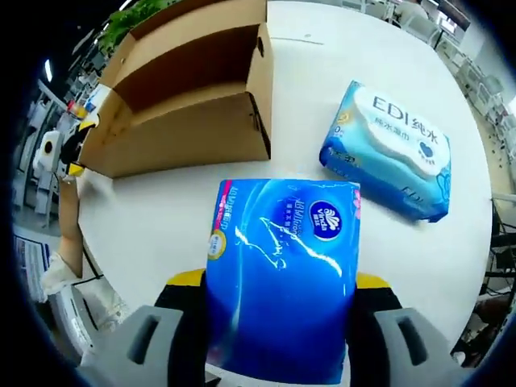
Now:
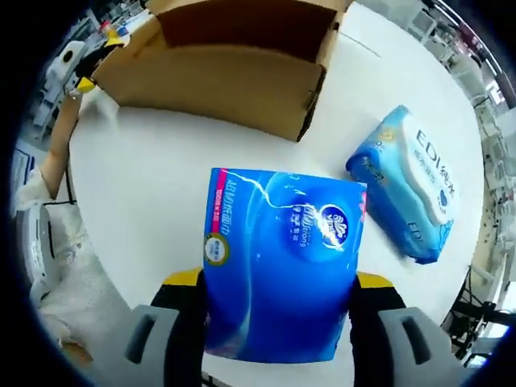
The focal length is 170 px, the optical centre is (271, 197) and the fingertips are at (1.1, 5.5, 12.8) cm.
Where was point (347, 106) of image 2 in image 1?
[303, 107]
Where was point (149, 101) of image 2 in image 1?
[135, 169]
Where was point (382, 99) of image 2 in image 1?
[337, 83]
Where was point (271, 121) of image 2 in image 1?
[238, 151]
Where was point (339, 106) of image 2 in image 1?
[296, 110]
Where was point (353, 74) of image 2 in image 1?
[300, 73]
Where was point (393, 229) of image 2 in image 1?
[392, 201]
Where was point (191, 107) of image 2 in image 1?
[170, 163]
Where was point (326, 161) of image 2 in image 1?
[300, 165]
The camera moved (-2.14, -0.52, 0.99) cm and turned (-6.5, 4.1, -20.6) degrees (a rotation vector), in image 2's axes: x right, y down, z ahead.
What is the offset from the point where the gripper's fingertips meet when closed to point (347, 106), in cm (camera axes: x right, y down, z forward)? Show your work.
In image 1: (303, 107)
Lens distortion: too large to triangulate
Depth ≈ 16.5 cm
Right of the camera ≈ 8.9 cm
Down from the camera ≈ -10.6 cm
From the fingertips = (right, down, depth) − fingertips = (8.9, -10.6, 16.5) − (1.1, 5.5, 12.8) = (7.8, -16.1, 3.7) cm
Is that point where the fingertips would close? no
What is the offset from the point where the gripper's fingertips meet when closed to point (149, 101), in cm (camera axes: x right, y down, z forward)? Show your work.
In image 1: (135, 169)
Lens distortion: too large to triangulate
Depth ≈ 14.1 cm
Right of the camera ≈ -14.8 cm
Down from the camera ≈ -11.6 cm
From the fingertips = (right, down, depth) − fingertips = (-14.8, -11.6, 14.1) − (1.1, 5.5, 12.8) = (-15.9, -17.1, 1.3) cm
Is that point where the fingertips would close? no
